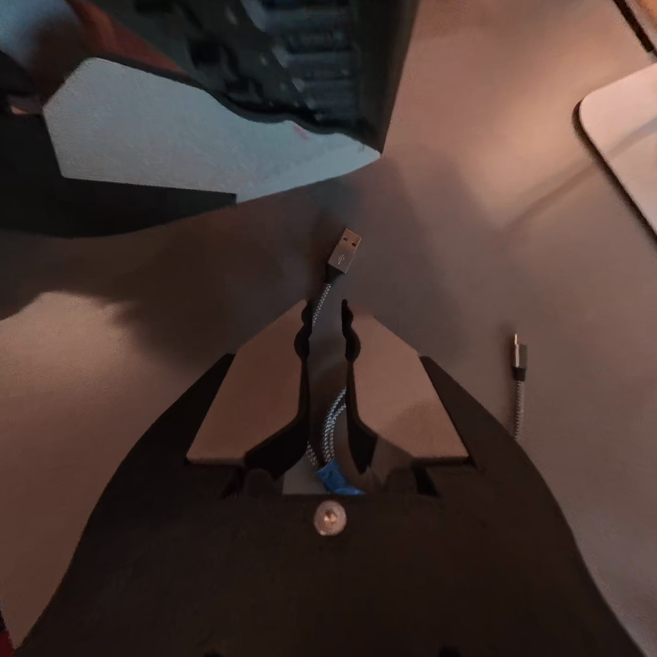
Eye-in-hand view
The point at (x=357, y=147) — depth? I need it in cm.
9.9
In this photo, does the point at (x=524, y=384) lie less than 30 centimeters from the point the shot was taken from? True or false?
True.
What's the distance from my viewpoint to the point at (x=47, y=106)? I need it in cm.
6.0
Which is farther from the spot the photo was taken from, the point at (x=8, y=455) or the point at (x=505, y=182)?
point at (x=505, y=182)
